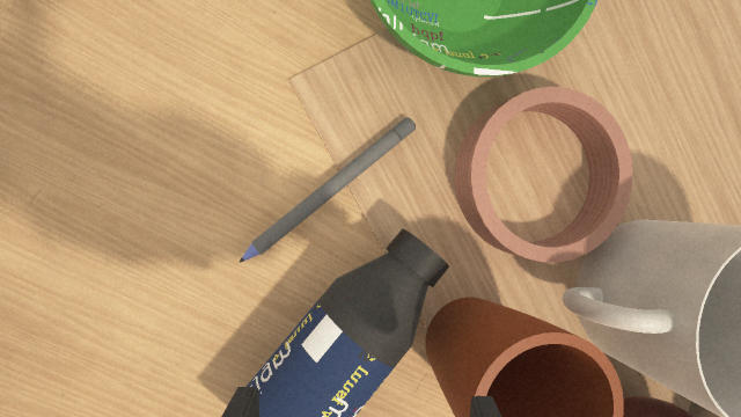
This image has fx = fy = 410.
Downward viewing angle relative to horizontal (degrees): 81°
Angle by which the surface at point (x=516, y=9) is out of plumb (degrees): 53°
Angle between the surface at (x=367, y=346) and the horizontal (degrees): 2°
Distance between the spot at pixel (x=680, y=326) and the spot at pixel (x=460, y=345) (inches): 4 inches
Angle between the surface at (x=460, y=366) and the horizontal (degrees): 87°
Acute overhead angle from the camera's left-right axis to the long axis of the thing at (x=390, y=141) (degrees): 39°
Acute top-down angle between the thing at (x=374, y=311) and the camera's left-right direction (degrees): 50°
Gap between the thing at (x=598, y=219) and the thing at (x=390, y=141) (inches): 1 inch
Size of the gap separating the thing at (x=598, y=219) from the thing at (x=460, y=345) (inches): 1 inch
